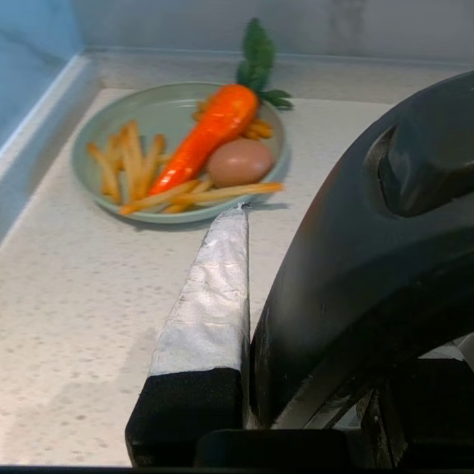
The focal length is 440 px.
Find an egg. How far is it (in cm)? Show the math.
Position in the image: (241, 163)
Edge pixels: (206, 166), (273, 157)
Size in the image = sqrt((273 - 206)^2 + (166 - 157)^2) = 68 px
Physical size: about 5.8 cm
Depth = focal length * physical size / size in the image = 440 * 5.8 / 68 = 37.5 cm
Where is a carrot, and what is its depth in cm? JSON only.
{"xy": [231, 106], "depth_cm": 40.2}
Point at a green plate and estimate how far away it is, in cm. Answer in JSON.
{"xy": [160, 106], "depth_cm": 46.5}
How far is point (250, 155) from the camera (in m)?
0.370
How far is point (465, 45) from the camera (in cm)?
44.3
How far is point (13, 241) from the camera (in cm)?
36.3
